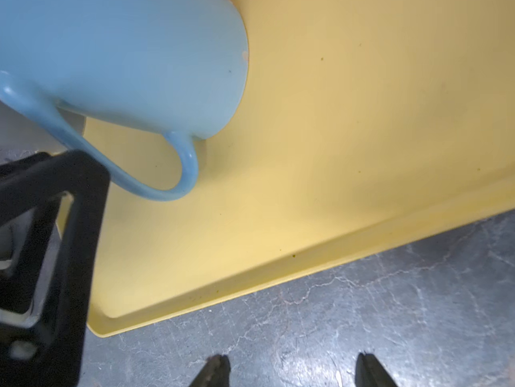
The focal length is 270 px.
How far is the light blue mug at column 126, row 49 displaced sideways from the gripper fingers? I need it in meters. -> 0.064 to the left
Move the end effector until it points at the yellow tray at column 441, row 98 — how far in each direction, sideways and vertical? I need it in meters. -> 0.062 to the right, 0.078 up
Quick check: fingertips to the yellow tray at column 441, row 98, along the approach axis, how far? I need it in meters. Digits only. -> 0.054
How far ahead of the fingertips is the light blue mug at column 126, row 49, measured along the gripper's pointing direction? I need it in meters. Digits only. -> 0.062
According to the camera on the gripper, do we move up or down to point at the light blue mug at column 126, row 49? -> up
